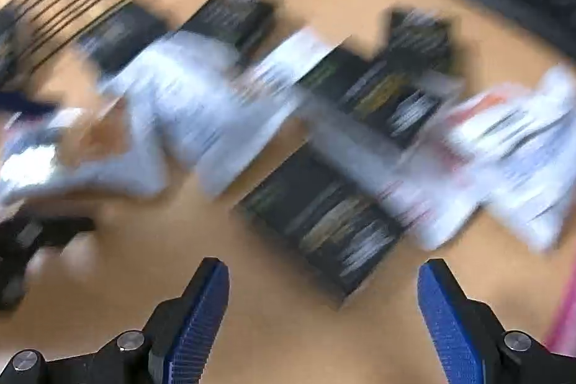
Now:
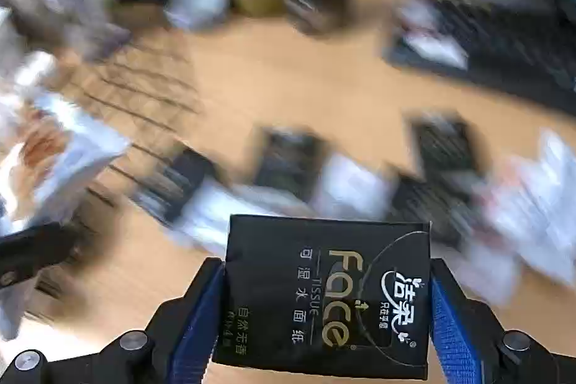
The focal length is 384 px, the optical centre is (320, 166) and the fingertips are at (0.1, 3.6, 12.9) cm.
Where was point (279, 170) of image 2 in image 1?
[223, 21]
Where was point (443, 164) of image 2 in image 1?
[414, 58]
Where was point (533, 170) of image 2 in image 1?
[525, 97]
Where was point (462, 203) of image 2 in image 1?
[426, 105]
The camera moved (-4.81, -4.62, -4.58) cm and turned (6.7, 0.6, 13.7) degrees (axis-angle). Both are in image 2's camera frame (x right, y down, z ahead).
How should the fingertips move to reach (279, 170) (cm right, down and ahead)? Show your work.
In image 1: (223, 21)
Lens distortion: too large to triangulate
Depth ≈ 26.8 cm
Right of the camera = (x - centre x) · depth / focal length = (279 - 320) · 26.8 / 384 = -2.9 cm
Down from the camera = (y - centre y) · depth / focal length = (170 - 166) · 26.8 / 384 = 0.3 cm
Offset = (right, down, depth) - fingertips = (-2.9, 0.3, 26.8) - (0.1, 3.6, 12.9) = (-3.0, -3.3, 13.9) cm
Between the fingers? no
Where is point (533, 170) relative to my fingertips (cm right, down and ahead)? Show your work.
In image 1: (525, 97)
Lens distortion: too large to triangulate
Depth ≈ 24.3 cm
Right of the camera ≈ 15.1 cm
Down from the camera ≈ 0.3 cm
Offset = (right, down, depth) - fingertips = (15.1, 0.3, 24.3) - (0.1, 3.6, 12.9) = (15.0, -3.3, 11.4) cm
Between the fingers? no
